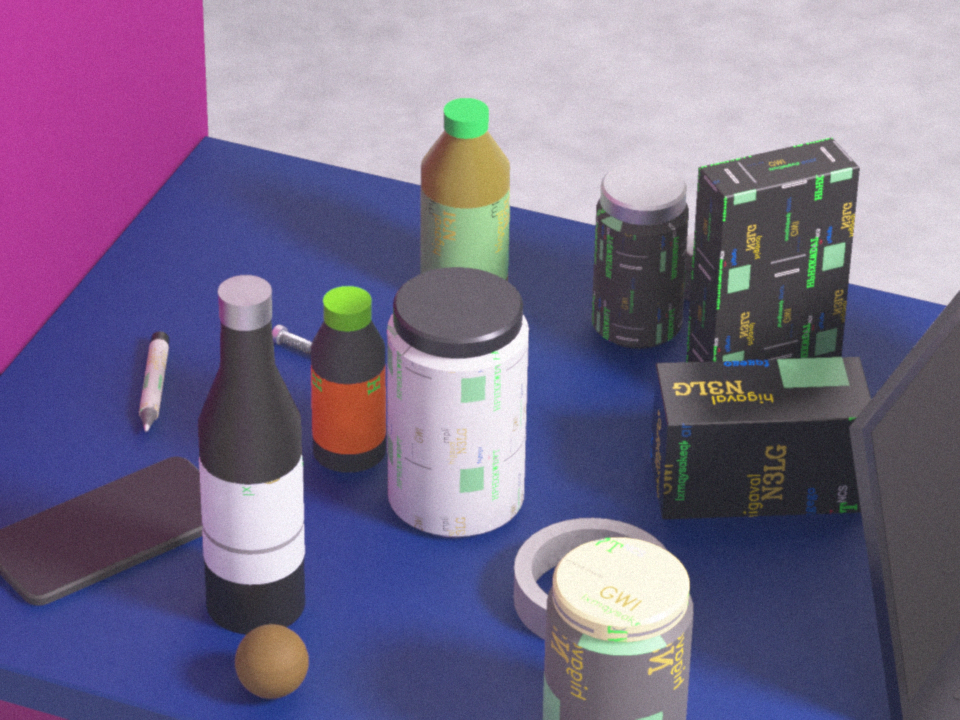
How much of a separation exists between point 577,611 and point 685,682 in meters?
0.089

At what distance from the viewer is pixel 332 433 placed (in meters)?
2.090

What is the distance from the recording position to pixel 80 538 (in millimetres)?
2037

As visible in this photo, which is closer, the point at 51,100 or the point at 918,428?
the point at 918,428

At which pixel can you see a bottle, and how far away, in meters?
[348,384], 2.065 meters

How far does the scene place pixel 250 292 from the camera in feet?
6.119

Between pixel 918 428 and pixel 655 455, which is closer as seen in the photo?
pixel 918 428

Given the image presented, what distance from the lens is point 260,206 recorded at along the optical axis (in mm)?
2349

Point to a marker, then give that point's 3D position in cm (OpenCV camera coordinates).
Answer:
[154, 378], at (-21.2, 1.2, 216.3)

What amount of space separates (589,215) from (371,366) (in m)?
1.516

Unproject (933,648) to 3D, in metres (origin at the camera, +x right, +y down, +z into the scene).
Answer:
(0.264, 0.168, 1.930)

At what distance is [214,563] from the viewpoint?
1.959m

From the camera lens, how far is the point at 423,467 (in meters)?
2.022

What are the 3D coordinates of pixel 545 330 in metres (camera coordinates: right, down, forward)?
(0.044, -0.020, 2.233)

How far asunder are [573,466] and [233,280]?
0.332 m

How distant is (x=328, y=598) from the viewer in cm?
200.8

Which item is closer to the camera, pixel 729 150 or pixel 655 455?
pixel 655 455

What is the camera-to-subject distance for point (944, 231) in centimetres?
354.4

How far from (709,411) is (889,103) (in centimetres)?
177.1
